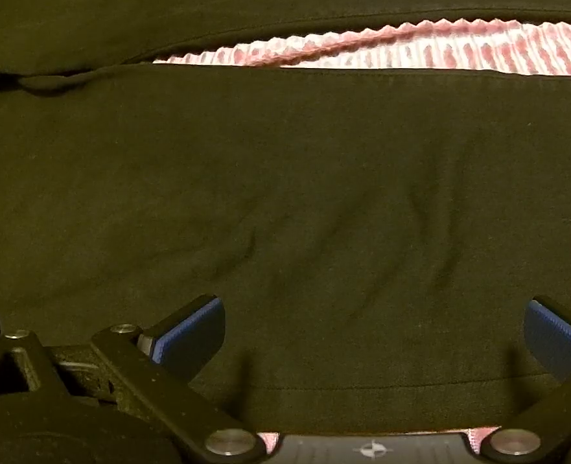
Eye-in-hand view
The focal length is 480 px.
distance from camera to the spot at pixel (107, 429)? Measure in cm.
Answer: 6.3 cm
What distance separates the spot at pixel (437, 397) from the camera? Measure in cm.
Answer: 19.2 cm
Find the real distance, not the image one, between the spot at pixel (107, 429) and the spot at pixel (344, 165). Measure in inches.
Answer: 8.6 in
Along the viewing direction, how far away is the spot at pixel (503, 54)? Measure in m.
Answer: 0.276 m
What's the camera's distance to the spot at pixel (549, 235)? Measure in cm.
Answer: 21.3 cm
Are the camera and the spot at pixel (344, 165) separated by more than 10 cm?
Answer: yes
